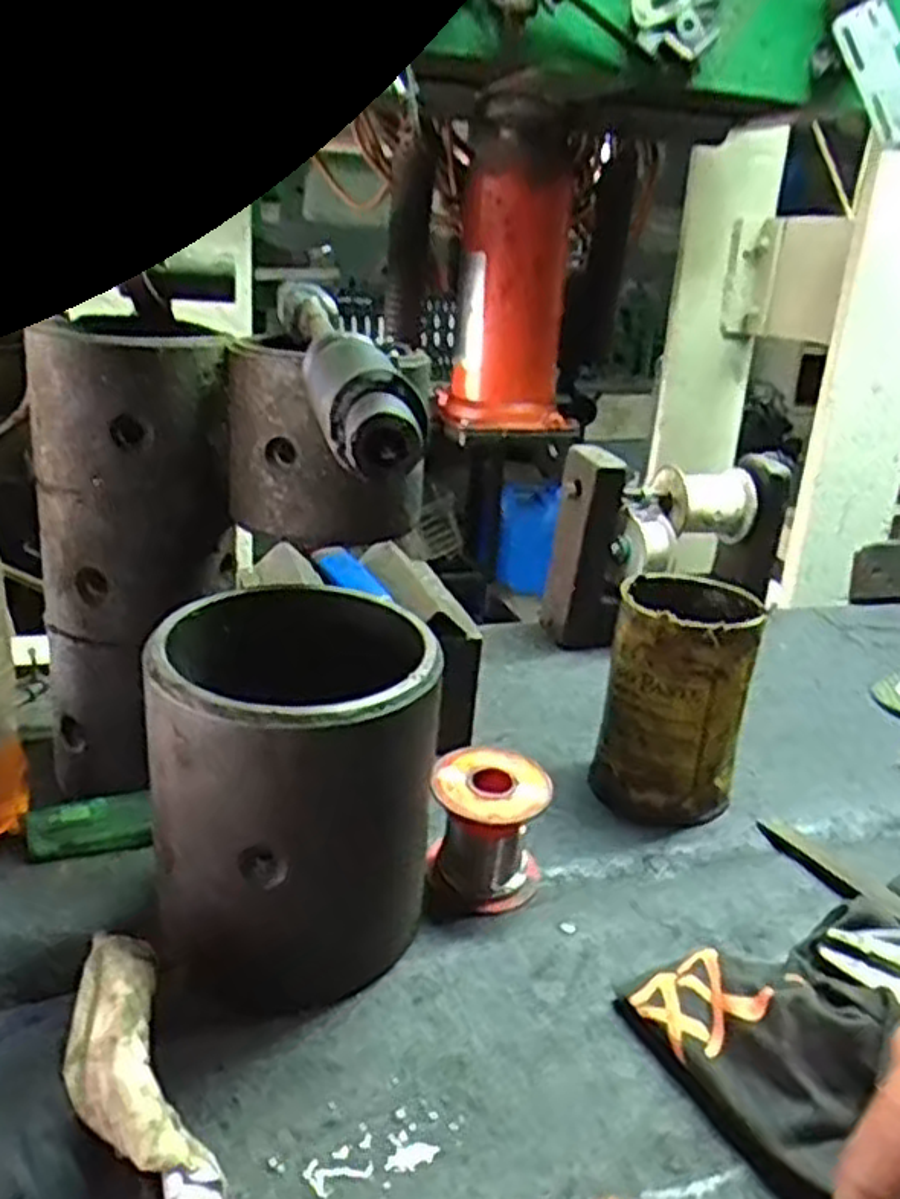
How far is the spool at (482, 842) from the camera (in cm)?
43.2
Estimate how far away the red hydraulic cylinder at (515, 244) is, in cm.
88.3
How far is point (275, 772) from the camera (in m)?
0.332
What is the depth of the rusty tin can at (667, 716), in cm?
50.6
